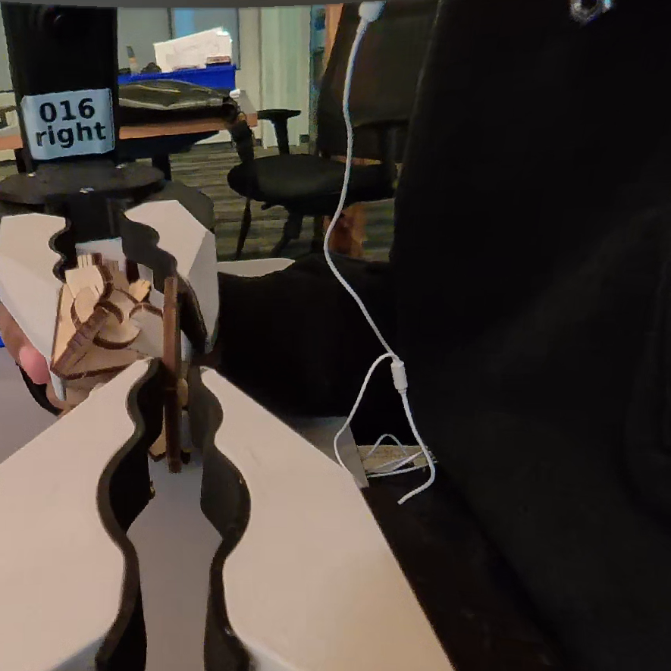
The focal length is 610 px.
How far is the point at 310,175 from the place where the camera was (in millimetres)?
2268

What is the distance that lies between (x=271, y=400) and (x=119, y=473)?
309 mm

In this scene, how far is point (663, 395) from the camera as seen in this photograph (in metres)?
0.19

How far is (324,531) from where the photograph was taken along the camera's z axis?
0.281 ft

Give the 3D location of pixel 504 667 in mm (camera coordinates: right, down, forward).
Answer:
(18, 38, 70)

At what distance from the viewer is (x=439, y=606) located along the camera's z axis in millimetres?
77

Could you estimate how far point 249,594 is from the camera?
7.3 centimetres

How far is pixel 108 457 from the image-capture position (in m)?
0.09

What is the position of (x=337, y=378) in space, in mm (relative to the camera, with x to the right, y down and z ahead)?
(-3, 28, 386)

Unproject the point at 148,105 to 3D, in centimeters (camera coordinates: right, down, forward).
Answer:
(-48.0, -56.9, 155.7)

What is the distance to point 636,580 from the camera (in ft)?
0.65

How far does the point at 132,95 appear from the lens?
160.8cm

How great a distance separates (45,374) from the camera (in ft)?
0.76
